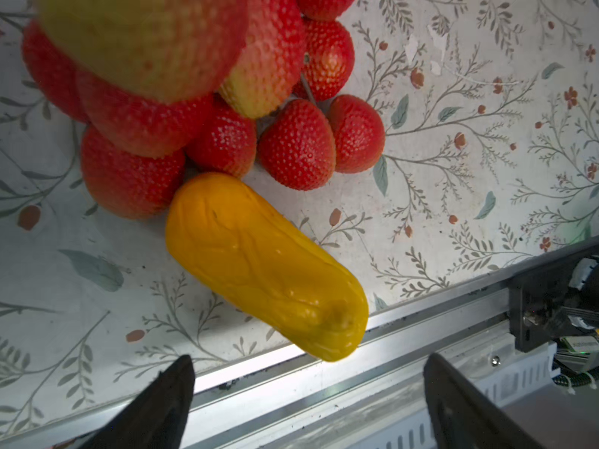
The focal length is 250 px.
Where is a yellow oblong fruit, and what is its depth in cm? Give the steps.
Location: (263, 264)
Edges: (175, 194), (359, 343)
Apparent span = √((359 - 175)² + (343 - 194)²) = 237 px
Actual span ≈ 10.3 cm
Distance from the camera = focal length × actual span / apparent span = 250 × 10.3 / 237 = 10.9 cm
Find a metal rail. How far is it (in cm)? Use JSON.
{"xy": [396, 323], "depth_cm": 19.3}
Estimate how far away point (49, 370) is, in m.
0.123
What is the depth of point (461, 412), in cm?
6.9
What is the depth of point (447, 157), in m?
0.194
